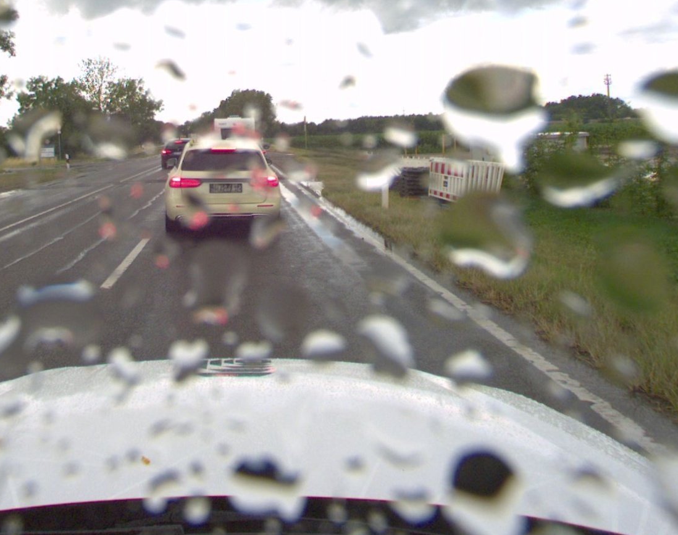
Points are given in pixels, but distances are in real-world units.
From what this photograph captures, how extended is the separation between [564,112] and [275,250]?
328 inches

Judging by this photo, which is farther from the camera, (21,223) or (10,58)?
(10,58)

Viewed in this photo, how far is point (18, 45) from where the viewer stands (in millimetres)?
27145

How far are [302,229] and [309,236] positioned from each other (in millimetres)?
930

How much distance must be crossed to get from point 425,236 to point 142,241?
12.9ft

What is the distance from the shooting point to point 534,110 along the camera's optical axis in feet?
50.6

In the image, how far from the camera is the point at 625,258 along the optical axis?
28.2ft

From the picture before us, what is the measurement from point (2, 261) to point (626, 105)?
38.1 feet

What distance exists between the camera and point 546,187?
15332mm

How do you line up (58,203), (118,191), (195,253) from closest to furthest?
1. (195,253)
2. (58,203)
3. (118,191)

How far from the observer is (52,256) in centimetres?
733

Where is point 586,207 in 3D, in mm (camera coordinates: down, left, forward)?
(-1260, -4650, 12960)

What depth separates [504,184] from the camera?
17.2 metres

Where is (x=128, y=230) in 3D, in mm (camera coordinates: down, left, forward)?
(-537, 3493, 9554)

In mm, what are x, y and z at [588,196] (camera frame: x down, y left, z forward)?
(-1541, -4919, 13515)

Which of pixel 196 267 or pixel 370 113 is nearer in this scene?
pixel 196 267

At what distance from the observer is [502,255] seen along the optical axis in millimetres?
7232

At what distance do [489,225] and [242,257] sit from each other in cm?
467

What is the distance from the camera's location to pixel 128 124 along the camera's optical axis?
65.7 m

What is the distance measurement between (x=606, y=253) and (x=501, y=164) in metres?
5.87

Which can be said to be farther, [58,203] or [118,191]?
[118,191]

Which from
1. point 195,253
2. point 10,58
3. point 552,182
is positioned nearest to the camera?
point 195,253

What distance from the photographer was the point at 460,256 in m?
7.20
